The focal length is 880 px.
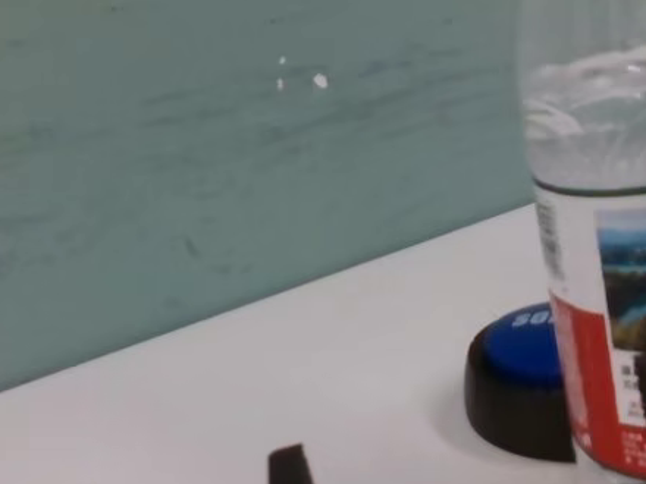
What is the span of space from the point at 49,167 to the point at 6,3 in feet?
0.294

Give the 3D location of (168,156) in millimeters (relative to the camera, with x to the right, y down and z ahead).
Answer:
(-92, -51, 521)

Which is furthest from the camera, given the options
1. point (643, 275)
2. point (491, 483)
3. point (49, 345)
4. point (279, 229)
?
point (279, 229)

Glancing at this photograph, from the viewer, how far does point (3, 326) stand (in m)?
0.504

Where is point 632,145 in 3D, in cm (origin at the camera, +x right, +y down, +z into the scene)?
(7.8, -2.4, 23.1)

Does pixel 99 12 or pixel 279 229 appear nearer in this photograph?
pixel 99 12

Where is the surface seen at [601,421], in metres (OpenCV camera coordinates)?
(0.082, 0.053, 0.266)

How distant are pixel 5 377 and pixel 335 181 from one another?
236 mm

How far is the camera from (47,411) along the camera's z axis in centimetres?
47.4

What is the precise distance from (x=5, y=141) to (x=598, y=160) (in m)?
0.350

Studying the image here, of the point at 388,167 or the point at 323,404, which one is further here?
the point at 388,167

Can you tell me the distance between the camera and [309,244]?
57.2 centimetres

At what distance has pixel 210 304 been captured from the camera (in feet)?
1.817

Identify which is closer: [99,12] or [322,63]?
[99,12]

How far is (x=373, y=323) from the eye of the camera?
1.626 ft

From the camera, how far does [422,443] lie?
1.224 ft

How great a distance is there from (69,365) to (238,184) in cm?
15.1

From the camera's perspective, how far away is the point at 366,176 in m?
0.578

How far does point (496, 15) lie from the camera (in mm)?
589

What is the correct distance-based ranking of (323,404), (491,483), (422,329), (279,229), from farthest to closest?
(279,229), (422,329), (323,404), (491,483)

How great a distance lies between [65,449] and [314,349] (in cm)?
14.0

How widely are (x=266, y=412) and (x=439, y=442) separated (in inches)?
3.62

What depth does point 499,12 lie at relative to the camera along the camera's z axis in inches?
23.20
